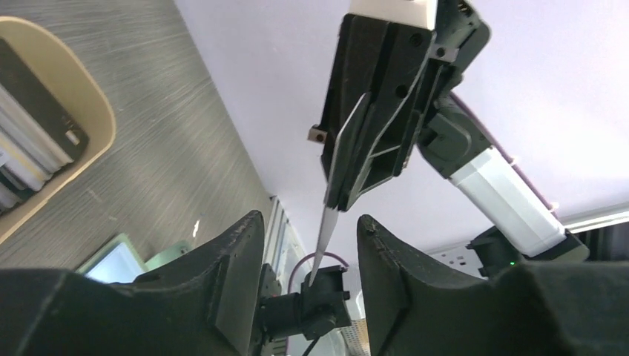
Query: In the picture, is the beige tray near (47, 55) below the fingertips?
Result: No.
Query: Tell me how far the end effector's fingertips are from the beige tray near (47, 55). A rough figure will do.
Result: About 24 centimetres.
